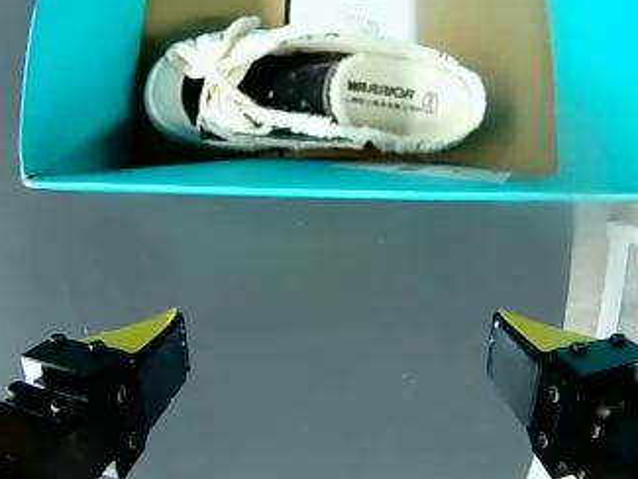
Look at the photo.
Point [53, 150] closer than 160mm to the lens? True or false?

False

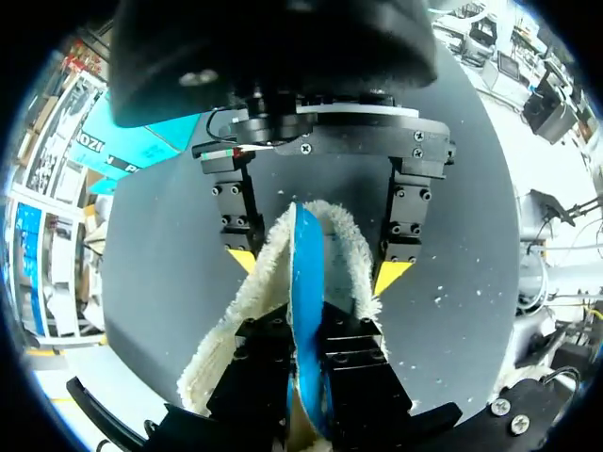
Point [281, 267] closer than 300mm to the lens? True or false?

True

